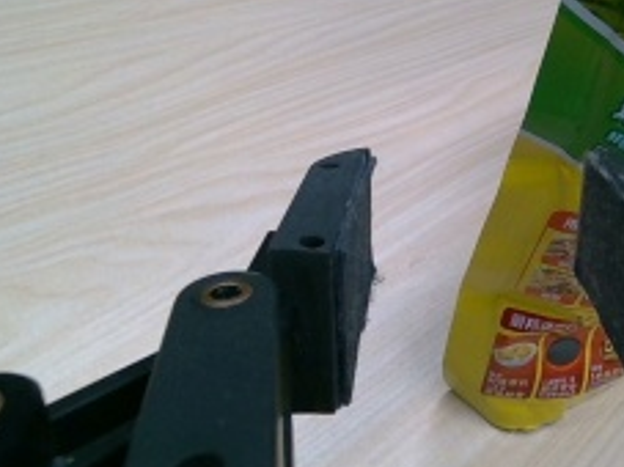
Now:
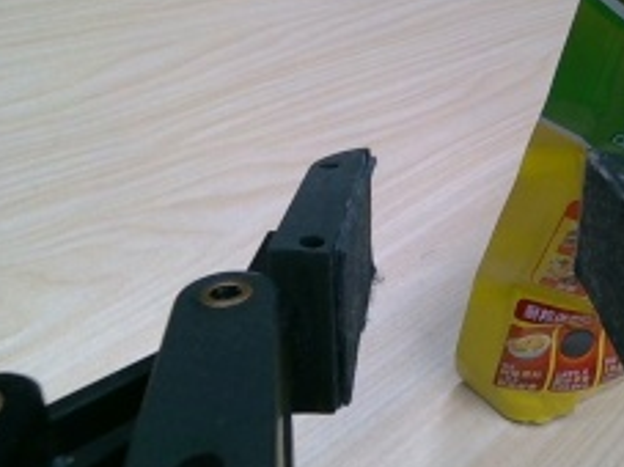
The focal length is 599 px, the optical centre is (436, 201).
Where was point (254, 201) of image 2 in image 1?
[242, 211]
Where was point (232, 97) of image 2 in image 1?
[220, 106]
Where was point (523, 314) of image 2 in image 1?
[509, 323]
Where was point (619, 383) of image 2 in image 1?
[607, 389]
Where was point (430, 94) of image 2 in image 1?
[418, 102]
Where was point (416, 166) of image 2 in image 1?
[404, 173]
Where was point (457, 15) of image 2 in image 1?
[446, 21]
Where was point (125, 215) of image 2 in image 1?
[112, 227]
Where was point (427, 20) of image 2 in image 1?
[416, 27]
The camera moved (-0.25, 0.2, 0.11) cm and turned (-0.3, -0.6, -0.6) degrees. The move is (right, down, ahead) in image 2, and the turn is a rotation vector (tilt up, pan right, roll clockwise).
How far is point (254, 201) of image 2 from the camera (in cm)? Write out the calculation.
Same point in image 1: (242, 211)
Lens distortion: small
Without the rotation = (242, 211) rotated by (0.3, 0.6, 0.6) degrees = (249, 206)
Disparity in x = 249 - 254 = -5 px, too small to triangulate
Depth by eye ≈ 25.4 cm
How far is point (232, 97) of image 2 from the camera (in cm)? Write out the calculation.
Same point in image 1: (220, 106)
Lens distortion: small
Without the rotation = (220, 106) rotated by (0.3, 0.6, 0.6) degrees = (228, 101)
Disparity in x = 228 - 232 = -4 px, too small to triangulate
Depth by eye ≈ 30.4 cm
